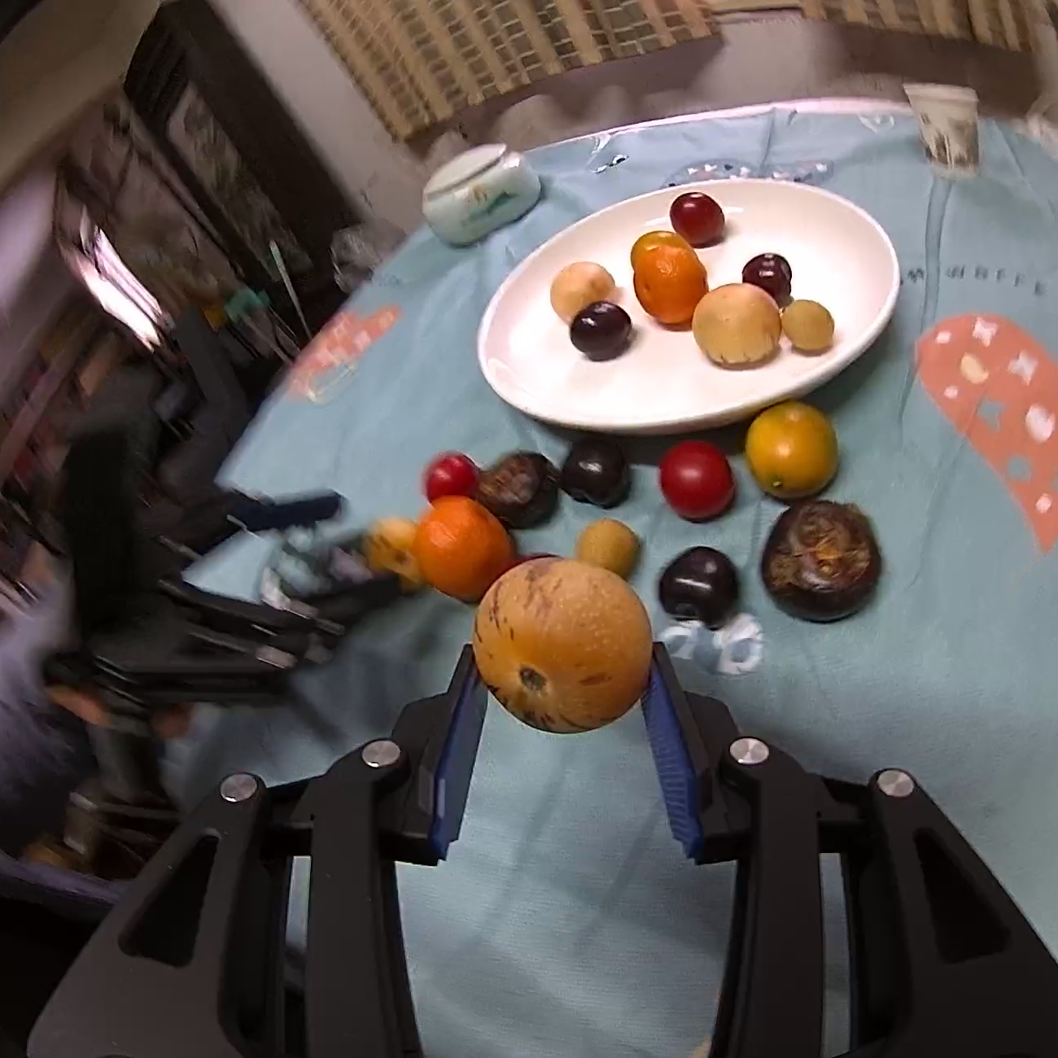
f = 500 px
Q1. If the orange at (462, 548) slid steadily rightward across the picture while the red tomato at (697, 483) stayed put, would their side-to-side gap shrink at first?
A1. yes

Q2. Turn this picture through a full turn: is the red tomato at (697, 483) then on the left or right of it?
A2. right

